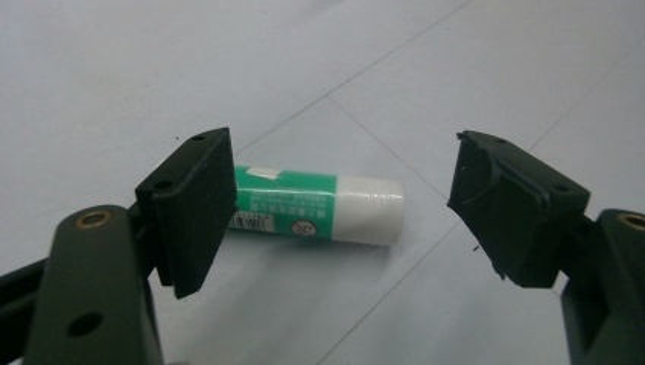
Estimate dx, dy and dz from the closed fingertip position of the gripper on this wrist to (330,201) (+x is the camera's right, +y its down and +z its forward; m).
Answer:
(-0.002, 0.012, 0.015)

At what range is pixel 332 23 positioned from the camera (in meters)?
0.21

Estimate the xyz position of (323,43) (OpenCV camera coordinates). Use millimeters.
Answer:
(0, -85, 200)

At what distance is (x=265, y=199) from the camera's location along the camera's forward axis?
122mm

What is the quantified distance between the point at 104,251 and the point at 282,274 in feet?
0.26

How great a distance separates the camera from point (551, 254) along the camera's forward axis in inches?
3.04

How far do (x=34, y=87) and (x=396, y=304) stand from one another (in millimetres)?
215

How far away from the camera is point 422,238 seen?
14.1 cm

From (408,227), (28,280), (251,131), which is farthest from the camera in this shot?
(251,131)

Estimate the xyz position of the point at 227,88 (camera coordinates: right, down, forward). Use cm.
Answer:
(-5.2, -5.1, 18.0)

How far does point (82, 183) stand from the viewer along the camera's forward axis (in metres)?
0.15

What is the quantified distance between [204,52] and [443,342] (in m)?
0.19

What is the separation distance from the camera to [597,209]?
0.15m

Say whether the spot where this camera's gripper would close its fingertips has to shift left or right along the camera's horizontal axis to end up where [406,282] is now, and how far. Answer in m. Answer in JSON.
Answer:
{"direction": "right", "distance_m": 0.029}

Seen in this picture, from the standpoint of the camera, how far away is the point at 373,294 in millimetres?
130

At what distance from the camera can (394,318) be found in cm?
12.6

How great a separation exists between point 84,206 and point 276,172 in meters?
0.09

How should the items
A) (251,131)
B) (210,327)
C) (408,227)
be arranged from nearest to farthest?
(210,327) → (408,227) → (251,131)

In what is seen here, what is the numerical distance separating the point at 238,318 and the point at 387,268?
0.202ft

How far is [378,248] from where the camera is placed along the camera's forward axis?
139mm

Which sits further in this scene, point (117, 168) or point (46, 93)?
point (46, 93)

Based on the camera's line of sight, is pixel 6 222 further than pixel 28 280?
Yes

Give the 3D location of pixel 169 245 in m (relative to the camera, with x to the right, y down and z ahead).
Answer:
(-0.035, 0.014, 0.075)

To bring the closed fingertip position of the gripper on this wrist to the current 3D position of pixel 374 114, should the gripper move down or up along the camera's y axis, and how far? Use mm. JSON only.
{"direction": "up", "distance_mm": 31}

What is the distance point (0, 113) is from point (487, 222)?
0.749ft

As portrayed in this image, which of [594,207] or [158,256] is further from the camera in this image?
[594,207]

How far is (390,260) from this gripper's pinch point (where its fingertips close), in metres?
0.05
